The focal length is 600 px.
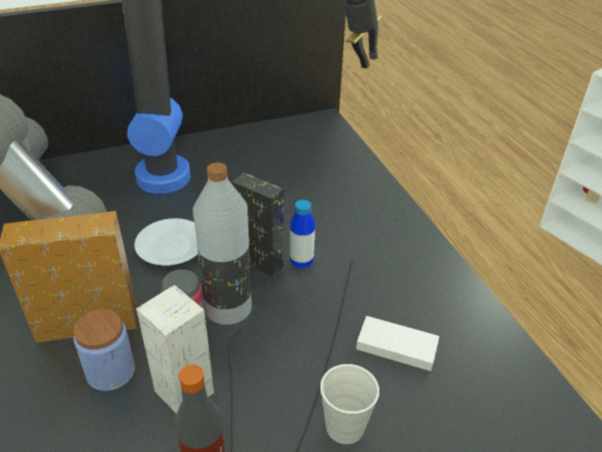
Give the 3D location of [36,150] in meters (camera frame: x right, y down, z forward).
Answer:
(-0.549, -0.157, 1.230)

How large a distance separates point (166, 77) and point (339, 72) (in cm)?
55.4

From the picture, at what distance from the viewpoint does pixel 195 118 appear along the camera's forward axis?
1576 millimetres

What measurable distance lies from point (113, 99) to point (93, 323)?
0.719 metres

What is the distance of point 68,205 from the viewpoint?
3.411 ft

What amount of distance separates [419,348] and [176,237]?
549mm

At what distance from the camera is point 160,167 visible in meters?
1.369

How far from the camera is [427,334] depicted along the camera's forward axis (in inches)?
41.57

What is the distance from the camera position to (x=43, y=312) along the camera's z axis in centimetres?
100.5

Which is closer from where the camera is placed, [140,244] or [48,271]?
[48,271]

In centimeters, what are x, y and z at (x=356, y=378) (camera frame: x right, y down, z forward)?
(8.4, 22.8, 91.4)

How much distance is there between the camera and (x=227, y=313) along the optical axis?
107.1 cm

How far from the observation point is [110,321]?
0.934m

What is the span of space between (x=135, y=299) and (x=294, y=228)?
0.330m

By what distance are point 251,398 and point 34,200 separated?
49.2 centimetres

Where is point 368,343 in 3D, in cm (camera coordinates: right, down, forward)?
(11.4, 20.0, 103.8)

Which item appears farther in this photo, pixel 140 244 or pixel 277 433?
pixel 140 244

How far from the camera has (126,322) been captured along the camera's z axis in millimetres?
1062

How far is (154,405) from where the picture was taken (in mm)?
957

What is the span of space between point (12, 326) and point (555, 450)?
3.042 ft
